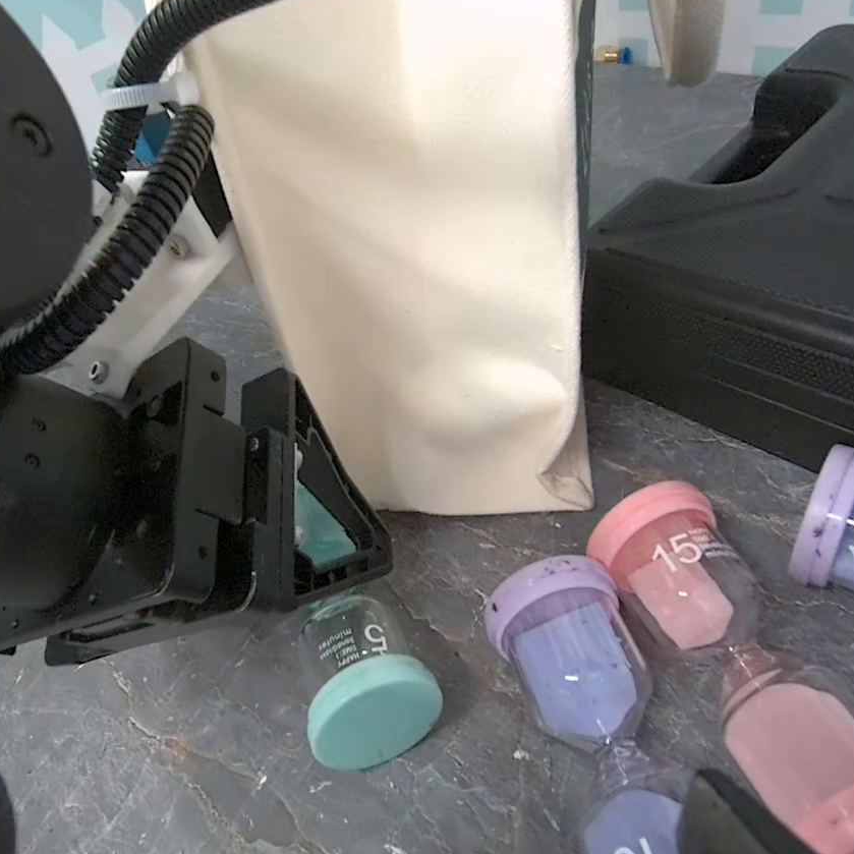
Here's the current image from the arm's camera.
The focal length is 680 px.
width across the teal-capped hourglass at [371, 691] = 1.4in
